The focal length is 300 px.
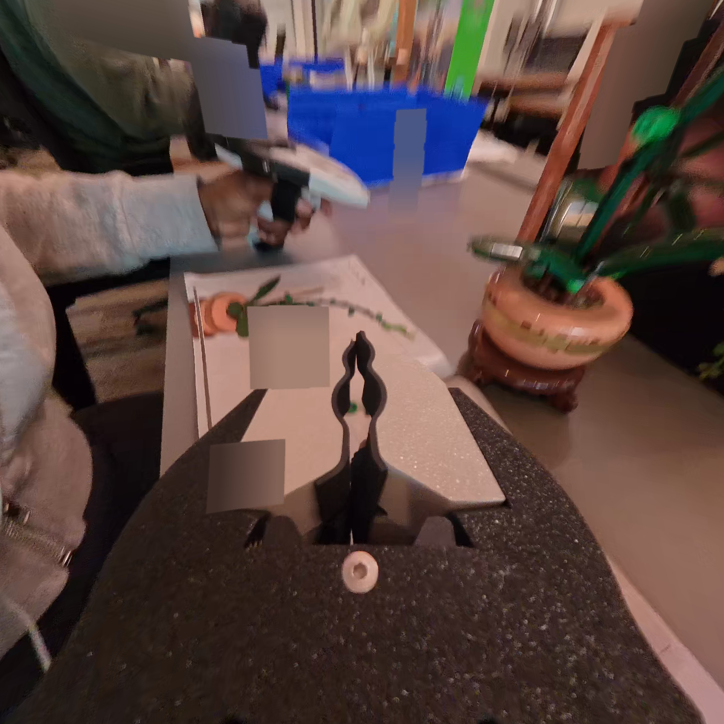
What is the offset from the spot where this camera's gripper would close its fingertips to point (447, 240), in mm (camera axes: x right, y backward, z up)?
(111, -249, 147)

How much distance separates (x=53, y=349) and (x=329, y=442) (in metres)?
0.245

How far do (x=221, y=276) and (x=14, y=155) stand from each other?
4820 millimetres

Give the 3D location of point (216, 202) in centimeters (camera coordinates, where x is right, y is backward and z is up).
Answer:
(-14.3, -29.9, 15.7)

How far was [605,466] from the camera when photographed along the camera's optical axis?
0.182m

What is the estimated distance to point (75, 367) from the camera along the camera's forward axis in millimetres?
407

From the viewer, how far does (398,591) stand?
4.7 centimetres

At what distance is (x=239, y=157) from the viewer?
0.864ft

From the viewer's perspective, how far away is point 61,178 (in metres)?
0.277

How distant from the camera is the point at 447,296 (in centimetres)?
30.3

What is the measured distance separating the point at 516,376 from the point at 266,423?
17.3 cm

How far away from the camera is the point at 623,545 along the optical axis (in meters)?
0.153

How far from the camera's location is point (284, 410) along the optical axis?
0.283 ft

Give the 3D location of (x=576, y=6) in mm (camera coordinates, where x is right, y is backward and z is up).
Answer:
(2617, -3708, 4343)

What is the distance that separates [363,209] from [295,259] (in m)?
0.175

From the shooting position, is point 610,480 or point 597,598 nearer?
point 597,598

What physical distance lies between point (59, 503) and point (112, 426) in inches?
4.60

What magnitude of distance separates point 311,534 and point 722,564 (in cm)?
20.1

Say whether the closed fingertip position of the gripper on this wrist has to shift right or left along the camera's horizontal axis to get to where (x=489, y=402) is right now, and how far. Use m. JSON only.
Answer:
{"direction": "right", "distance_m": 0.090}

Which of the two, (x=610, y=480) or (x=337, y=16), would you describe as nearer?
(x=610, y=480)

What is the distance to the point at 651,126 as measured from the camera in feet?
0.373

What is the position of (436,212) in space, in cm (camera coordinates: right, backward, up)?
(11.2, -45.5, 22.4)

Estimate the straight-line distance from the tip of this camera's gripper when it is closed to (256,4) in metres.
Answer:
0.280

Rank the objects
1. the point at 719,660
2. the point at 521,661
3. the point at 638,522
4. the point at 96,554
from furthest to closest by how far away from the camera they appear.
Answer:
the point at 96,554
the point at 638,522
the point at 719,660
the point at 521,661

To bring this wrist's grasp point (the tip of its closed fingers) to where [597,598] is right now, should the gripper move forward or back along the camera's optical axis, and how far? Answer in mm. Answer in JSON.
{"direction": "back", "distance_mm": 93}

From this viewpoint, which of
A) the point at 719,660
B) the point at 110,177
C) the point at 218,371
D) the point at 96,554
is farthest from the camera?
the point at 110,177

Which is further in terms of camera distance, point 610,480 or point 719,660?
point 610,480
